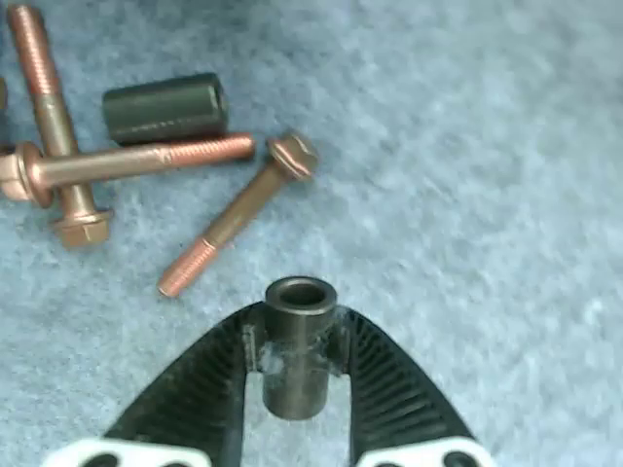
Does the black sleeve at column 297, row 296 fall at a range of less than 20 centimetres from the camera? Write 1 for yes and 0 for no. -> 1
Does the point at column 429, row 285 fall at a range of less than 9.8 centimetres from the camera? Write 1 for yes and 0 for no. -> 0
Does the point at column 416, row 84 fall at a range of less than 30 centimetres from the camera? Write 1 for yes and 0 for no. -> 1
